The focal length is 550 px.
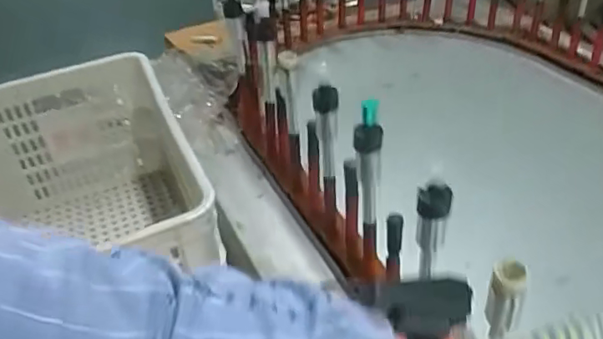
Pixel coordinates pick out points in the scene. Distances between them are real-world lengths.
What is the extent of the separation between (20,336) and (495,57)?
1.078m

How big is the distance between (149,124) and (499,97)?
72.3 cm

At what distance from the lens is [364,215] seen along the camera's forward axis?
0.631m

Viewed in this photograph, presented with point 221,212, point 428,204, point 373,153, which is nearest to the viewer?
point 428,204

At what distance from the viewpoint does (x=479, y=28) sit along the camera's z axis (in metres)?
1.226

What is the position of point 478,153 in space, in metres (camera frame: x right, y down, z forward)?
(0.360, -0.033, 1.107)

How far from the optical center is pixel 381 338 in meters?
0.339

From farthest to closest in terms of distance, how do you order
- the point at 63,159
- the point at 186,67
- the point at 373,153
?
the point at 186,67 → the point at 63,159 → the point at 373,153

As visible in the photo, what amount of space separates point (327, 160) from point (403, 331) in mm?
360

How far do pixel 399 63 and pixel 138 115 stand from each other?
1.876 feet

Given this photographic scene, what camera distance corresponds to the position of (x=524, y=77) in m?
1.082

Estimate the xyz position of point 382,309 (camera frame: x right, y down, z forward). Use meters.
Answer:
(0.055, 0.094, 0.365)

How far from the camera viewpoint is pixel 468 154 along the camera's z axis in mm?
1119

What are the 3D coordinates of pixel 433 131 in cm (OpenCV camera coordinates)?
(27.2, -7.8, 112.2)

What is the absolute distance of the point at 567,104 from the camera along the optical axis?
1.041 meters

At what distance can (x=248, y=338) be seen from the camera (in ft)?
1.051

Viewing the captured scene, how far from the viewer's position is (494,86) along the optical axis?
1.102 m

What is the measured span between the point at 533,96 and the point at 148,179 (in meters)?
0.814

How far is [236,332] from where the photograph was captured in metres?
0.322

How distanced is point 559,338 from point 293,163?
67.7cm

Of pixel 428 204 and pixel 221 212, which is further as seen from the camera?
pixel 221 212

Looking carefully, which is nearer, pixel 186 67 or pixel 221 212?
pixel 221 212

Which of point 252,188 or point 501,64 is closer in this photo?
point 252,188
